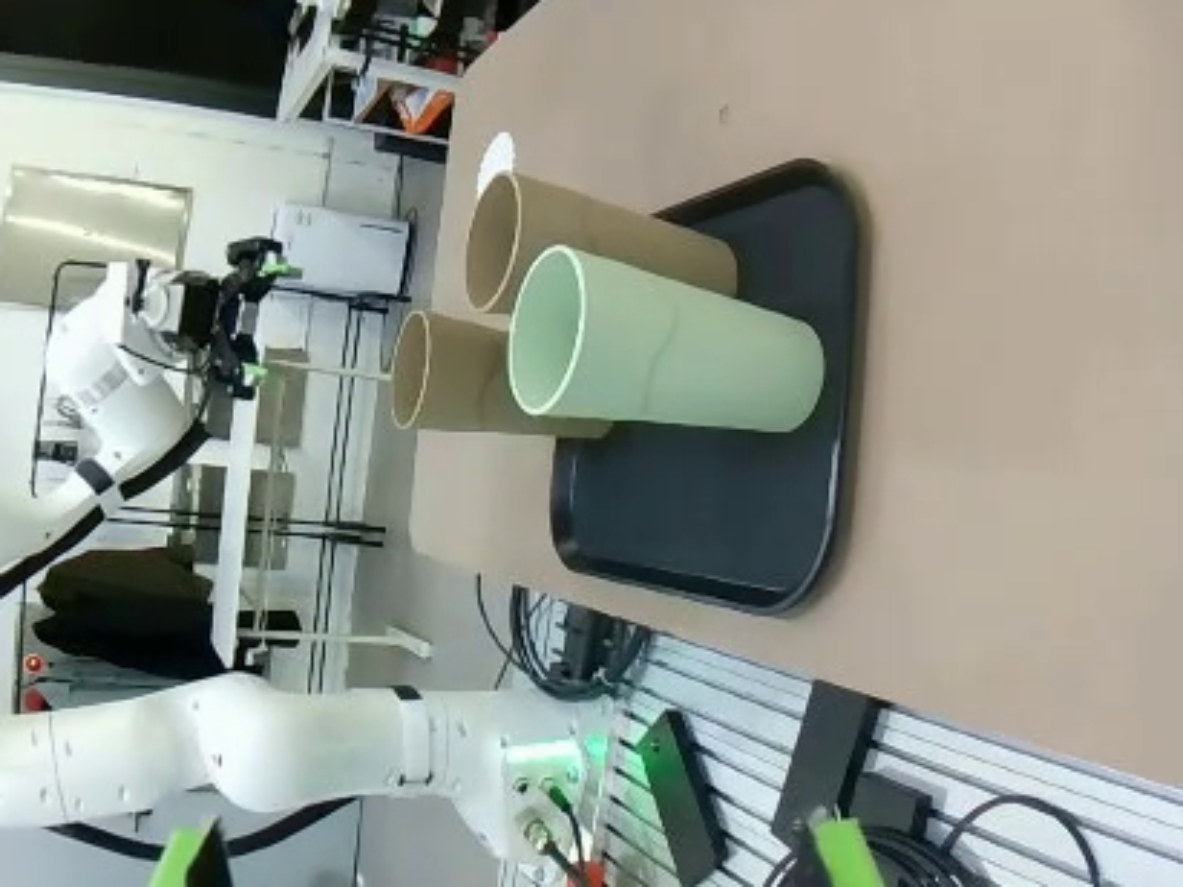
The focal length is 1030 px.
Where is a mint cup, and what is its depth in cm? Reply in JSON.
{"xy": [669, 352], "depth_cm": 49.6}
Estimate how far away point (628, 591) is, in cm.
72.1
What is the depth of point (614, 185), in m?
0.788
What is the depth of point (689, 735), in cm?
90.3
